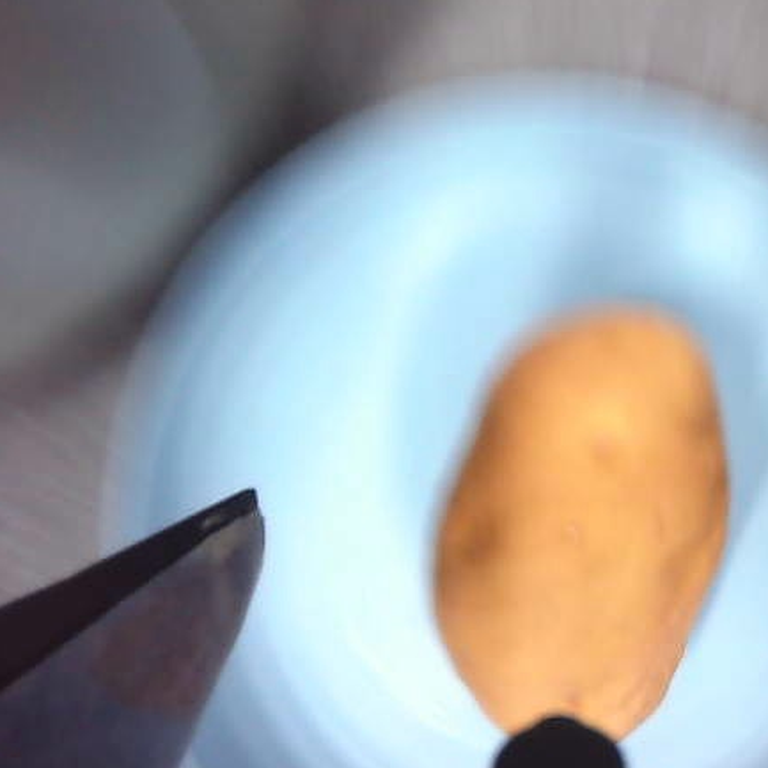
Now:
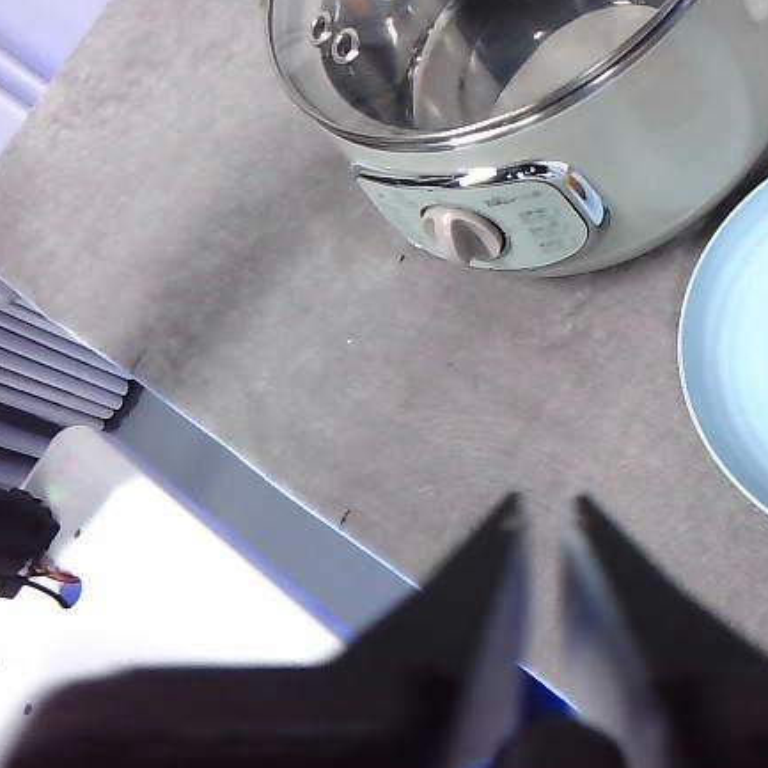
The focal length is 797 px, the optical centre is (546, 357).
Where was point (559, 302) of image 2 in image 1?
out of view
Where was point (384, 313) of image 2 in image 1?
out of view
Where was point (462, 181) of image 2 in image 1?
out of view
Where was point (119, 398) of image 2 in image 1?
out of view
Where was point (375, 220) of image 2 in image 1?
out of view
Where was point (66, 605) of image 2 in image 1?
out of view
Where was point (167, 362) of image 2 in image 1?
out of view
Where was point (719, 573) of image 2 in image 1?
out of view
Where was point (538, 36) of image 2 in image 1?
out of view
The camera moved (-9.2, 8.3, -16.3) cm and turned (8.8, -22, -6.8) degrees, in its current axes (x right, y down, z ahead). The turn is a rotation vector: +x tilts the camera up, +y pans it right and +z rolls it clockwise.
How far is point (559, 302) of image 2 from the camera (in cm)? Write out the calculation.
Match in image 1: out of view, so can't triangulate
Depth by eye ≈ 43.5 cm
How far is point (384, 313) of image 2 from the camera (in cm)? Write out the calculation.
Match in image 1: out of view, so can't triangulate
Depth by eye ≈ 48.1 cm
